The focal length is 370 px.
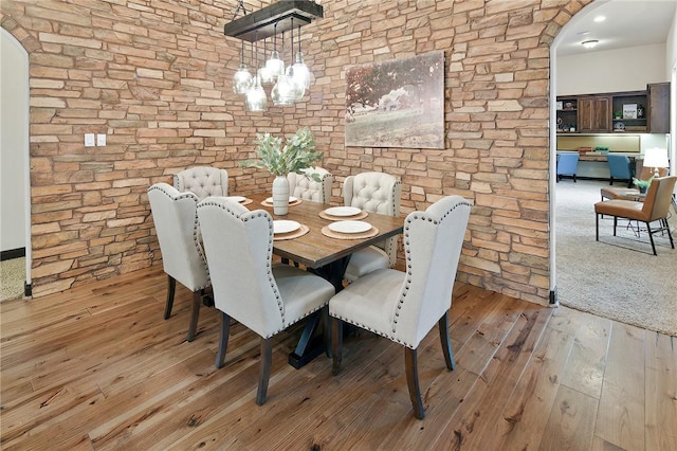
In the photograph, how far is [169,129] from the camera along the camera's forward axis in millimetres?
3912

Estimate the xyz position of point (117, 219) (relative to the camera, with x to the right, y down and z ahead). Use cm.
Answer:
(-216, -6, 366)

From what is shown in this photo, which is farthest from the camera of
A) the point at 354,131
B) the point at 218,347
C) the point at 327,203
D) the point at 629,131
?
the point at 629,131

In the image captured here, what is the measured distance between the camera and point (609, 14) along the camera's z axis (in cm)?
632

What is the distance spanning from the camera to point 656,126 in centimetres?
810

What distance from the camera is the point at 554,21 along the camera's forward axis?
271cm

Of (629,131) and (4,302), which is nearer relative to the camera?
(4,302)

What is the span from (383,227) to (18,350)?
2.48 m

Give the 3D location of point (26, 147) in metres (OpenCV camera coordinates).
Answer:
(-2.56, -0.64, 3.08)

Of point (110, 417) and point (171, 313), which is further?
point (171, 313)

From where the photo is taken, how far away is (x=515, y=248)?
3.13 meters

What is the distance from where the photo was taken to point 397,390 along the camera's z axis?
2031 millimetres

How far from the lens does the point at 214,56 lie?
4.20m

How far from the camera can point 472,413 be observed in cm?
185

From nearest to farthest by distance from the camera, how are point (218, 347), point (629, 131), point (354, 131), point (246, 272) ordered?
point (246, 272), point (218, 347), point (354, 131), point (629, 131)

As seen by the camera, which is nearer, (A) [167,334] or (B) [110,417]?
(B) [110,417]

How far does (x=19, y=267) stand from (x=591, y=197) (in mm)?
9477

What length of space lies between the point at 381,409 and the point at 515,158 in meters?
2.22

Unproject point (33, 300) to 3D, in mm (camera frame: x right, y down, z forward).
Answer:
(-2577, 630, 3160)

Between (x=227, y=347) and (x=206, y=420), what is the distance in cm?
67

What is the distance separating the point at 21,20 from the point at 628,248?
6315 millimetres

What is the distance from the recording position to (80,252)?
3451 millimetres

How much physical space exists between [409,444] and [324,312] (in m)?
0.87
